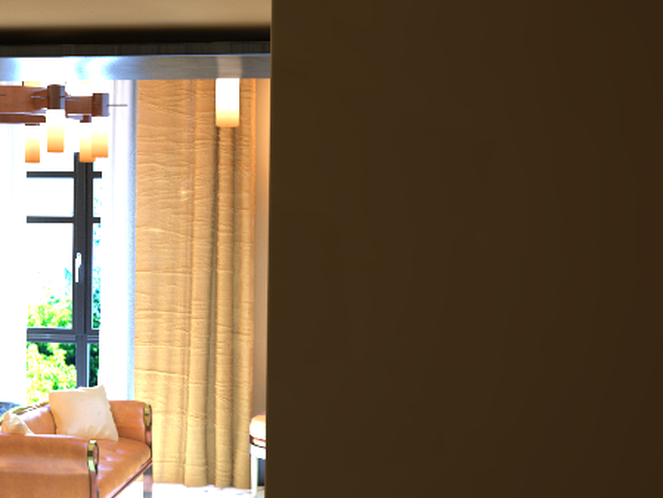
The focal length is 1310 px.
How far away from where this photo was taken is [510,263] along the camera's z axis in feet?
11.3

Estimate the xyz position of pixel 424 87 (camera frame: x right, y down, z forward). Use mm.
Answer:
(236, -416, 3459)

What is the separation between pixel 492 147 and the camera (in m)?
3.45

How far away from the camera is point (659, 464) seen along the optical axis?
344cm

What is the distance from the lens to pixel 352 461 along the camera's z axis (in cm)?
347

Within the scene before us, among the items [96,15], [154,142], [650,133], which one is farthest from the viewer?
[154,142]

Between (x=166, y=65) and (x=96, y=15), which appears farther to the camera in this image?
(x=166, y=65)

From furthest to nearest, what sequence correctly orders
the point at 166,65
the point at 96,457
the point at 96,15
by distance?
1. the point at 96,457
2. the point at 166,65
3. the point at 96,15

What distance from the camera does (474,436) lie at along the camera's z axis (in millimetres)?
3457

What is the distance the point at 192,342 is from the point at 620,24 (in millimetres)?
5050

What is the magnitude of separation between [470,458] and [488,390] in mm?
183

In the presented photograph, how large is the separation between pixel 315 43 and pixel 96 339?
5450 mm

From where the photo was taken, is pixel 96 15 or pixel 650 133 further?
pixel 96 15

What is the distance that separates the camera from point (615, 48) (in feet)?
11.3

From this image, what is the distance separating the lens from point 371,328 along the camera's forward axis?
11.4 feet

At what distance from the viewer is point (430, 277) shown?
3.46 meters

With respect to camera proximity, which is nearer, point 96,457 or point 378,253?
point 378,253

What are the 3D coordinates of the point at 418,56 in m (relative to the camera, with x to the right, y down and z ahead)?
(0.22, -0.50, 3.46)

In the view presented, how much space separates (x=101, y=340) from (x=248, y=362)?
97cm

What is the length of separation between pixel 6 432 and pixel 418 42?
347 cm

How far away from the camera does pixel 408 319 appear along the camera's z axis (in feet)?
11.4

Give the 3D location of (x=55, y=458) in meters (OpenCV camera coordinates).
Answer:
(-1.28, 0.98, 5.97)

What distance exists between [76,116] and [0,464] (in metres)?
1.86
